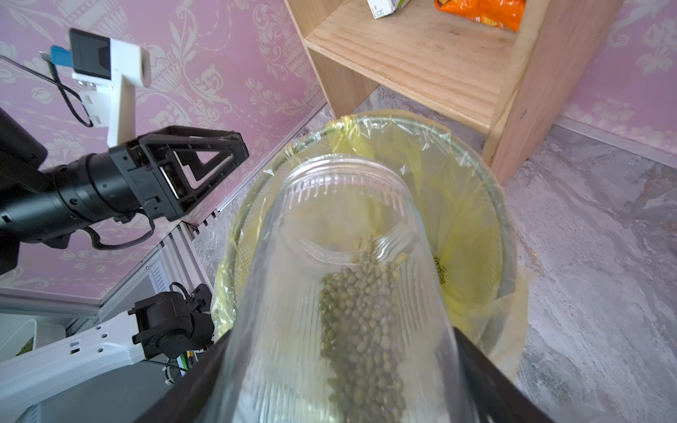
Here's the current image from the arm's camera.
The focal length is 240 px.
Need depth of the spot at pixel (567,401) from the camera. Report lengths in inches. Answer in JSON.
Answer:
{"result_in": 11.8}
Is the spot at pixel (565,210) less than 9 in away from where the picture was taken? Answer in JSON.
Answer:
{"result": false}
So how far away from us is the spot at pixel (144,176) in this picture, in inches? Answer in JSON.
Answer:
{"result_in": 7.7}
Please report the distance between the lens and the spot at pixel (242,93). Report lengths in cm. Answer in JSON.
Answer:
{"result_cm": 59.5}
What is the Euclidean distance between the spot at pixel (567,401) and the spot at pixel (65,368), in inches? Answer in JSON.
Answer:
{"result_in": 25.5}
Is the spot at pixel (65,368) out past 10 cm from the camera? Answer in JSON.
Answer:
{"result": true}
